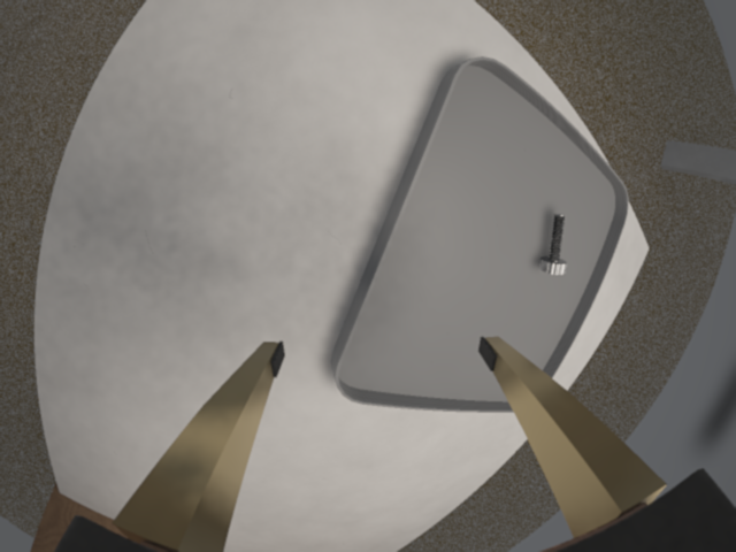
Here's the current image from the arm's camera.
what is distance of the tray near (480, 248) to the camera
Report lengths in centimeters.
approximately 21.4cm

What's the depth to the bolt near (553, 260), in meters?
approximately 0.220m

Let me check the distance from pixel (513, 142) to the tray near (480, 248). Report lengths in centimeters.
approximately 8.5cm

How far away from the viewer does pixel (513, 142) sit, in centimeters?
approximately 19.2cm

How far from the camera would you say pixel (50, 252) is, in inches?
approximately 5.2in

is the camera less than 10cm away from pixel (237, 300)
no

